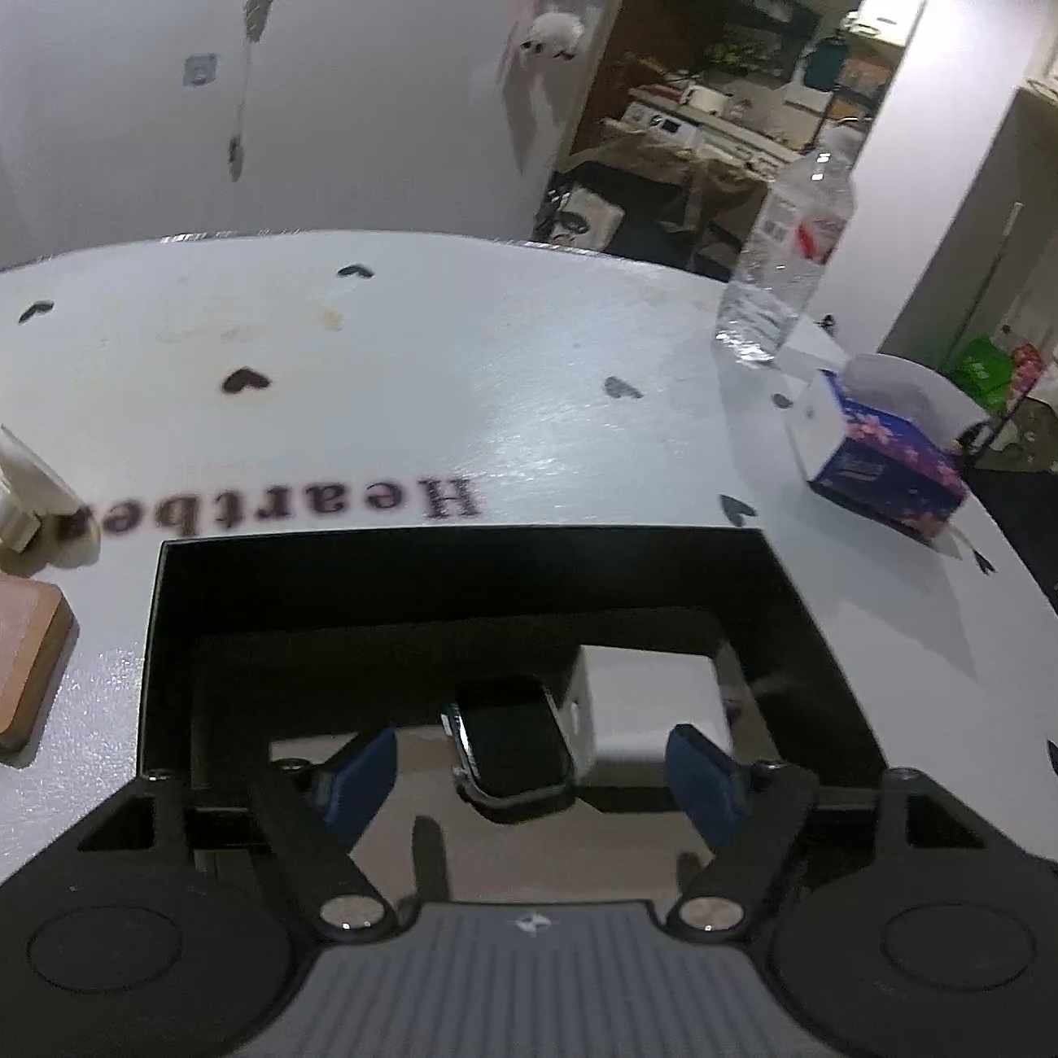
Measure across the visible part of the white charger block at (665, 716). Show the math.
Real size: about 5.7 cm
Edges: (559, 716), (725, 716)
Apparent size = 725 - 559 = 166 px
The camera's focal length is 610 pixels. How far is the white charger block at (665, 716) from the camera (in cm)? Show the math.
Depth = focal length * real size / apparent size = 610 * 5.7 / 166 = 20.9 cm
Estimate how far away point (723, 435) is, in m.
0.376
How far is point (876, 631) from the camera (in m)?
0.297
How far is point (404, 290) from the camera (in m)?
0.398
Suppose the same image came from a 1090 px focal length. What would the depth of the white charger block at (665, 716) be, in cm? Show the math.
Depth = focal length * real size / apparent size = 1090 * 5.7 / 166 = 37.4 cm
